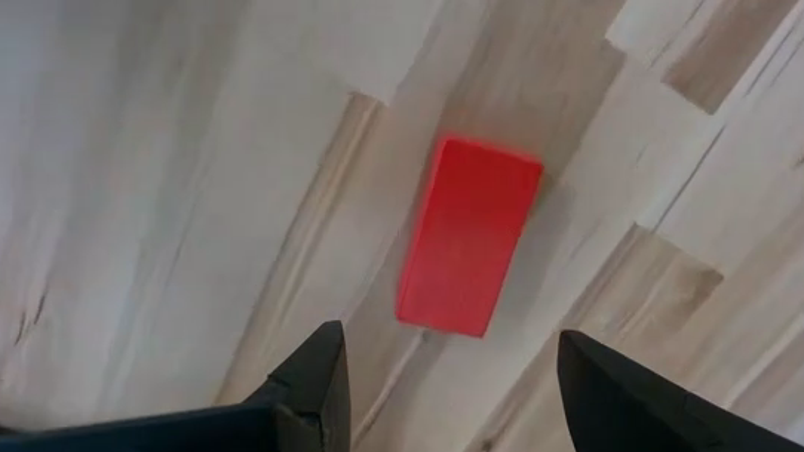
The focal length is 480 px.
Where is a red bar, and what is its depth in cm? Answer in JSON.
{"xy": [469, 234], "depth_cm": 14.6}
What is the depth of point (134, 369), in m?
0.173
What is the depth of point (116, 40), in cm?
13.1
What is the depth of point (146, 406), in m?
0.180
